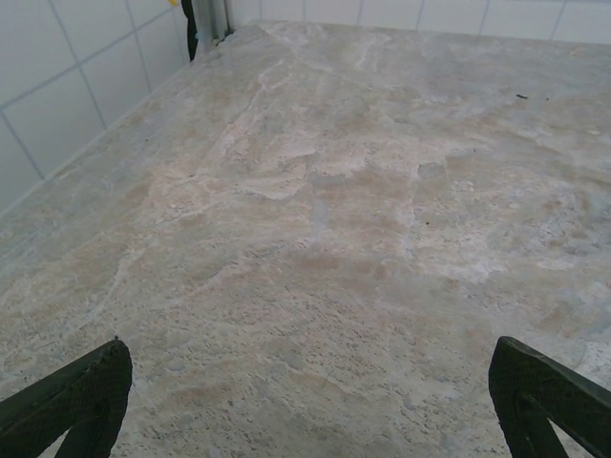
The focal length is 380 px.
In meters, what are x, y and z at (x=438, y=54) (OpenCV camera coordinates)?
(0.140, -0.183, 0.386)

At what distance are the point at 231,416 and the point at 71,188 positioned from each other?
0.181m

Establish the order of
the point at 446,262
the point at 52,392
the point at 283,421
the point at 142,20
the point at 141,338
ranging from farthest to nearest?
the point at 142,20 → the point at 446,262 → the point at 141,338 → the point at 283,421 → the point at 52,392

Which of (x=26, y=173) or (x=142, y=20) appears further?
(x=142, y=20)

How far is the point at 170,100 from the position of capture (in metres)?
0.318

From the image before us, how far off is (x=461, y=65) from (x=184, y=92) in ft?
0.870

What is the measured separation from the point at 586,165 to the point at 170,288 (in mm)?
266

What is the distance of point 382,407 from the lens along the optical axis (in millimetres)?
136

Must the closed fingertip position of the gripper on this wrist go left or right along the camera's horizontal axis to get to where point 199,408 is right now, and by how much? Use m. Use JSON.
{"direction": "left", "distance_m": 0.040}

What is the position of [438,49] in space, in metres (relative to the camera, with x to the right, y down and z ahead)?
(0.144, -0.194, 0.397)

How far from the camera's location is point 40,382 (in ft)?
0.232

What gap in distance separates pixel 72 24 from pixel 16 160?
0.122 metres

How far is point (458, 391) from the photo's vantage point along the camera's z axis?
140 millimetres

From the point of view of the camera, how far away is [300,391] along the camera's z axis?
141mm

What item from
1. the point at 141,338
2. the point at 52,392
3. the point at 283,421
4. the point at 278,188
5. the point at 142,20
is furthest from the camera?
the point at 142,20

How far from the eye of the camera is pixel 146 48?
1.285 ft

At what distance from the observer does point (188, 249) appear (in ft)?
0.638

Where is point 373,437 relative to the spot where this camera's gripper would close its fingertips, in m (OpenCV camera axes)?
(0.023, 0.039, 0.034)

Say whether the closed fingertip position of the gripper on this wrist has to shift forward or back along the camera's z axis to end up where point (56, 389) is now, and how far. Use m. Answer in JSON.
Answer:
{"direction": "back", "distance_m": 0.026}

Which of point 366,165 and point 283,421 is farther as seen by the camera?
point 366,165

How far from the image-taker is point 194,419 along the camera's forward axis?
0.441 ft

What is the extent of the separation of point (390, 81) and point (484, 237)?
199 mm

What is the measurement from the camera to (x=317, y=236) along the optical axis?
0.200 metres

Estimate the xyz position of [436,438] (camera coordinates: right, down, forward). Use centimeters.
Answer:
(4.6, 7.2, 12.9)

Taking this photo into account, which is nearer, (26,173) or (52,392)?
(52,392)

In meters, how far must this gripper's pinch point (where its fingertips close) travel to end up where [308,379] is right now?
0.055

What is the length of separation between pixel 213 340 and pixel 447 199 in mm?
151
